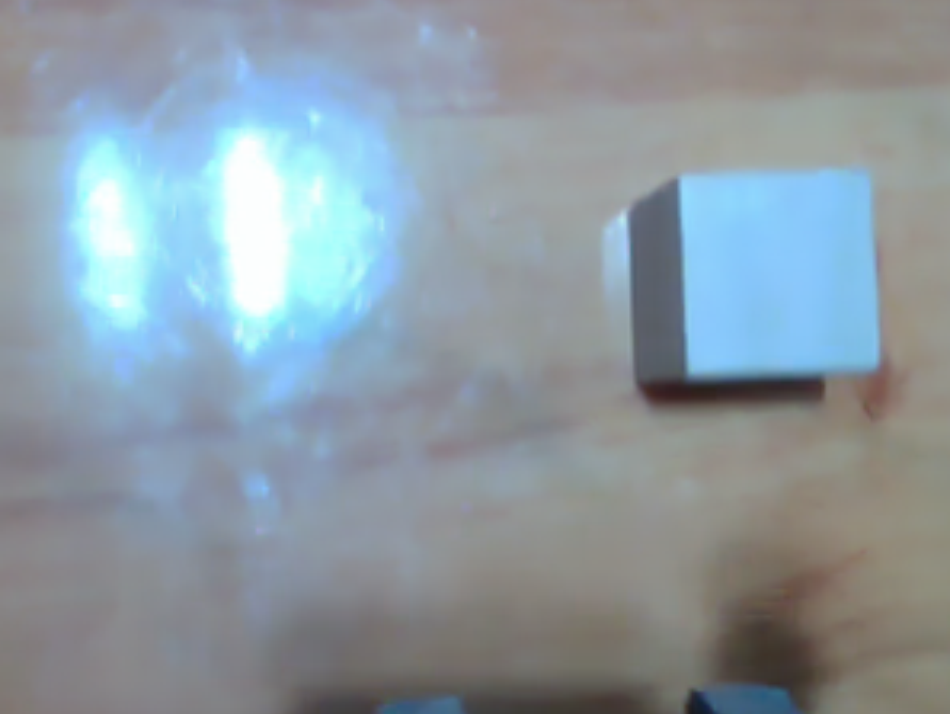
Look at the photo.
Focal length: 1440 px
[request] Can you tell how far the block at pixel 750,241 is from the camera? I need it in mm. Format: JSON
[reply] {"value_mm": 362}
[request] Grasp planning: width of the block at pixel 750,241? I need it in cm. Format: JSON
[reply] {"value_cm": 6.2}
